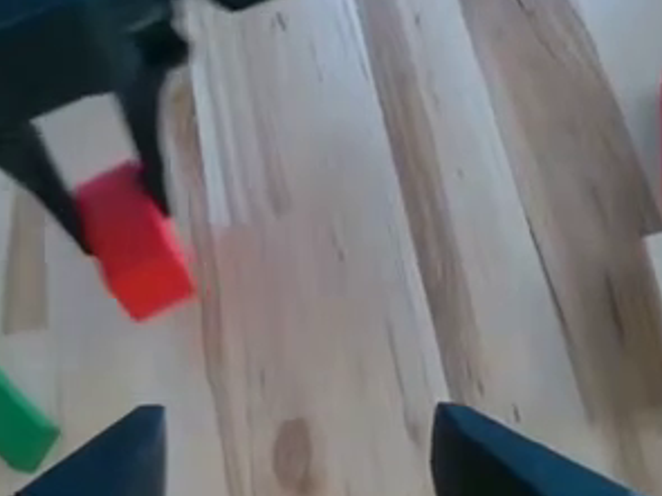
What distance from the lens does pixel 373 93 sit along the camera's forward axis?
0.342 metres

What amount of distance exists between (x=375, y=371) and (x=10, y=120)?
0.549ft

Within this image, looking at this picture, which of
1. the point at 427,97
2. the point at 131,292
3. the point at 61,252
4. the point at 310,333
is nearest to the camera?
the point at 131,292

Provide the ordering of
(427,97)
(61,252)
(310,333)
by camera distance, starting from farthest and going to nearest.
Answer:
1. (61,252)
2. (427,97)
3. (310,333)

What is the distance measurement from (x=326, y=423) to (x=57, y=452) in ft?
0.429

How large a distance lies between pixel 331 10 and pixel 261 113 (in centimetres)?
6.1

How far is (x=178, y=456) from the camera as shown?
30.2cm

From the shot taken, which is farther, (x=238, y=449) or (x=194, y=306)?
(x=194, y=306)

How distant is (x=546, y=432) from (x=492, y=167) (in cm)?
10.9

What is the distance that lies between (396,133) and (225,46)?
0.360 ft

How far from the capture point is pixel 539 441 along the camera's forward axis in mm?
266

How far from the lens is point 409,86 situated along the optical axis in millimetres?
338

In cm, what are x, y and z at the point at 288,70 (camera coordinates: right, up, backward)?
(-2.2, 8.5, -36.1)

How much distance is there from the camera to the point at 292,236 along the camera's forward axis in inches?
12.85

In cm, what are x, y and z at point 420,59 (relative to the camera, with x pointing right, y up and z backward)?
(3.8, 8.3, -34.1)

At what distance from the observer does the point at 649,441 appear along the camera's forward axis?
25.7cm

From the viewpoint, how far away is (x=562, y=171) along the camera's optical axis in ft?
0.992

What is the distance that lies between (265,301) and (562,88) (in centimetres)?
15.0

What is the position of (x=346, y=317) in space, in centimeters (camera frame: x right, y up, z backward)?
(0.6, -2.9, -30.5)

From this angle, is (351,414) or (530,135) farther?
(530,135)

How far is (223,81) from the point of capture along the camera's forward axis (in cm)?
37.1

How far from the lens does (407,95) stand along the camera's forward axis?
1.103ft

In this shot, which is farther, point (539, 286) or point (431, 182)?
point (431, 182)
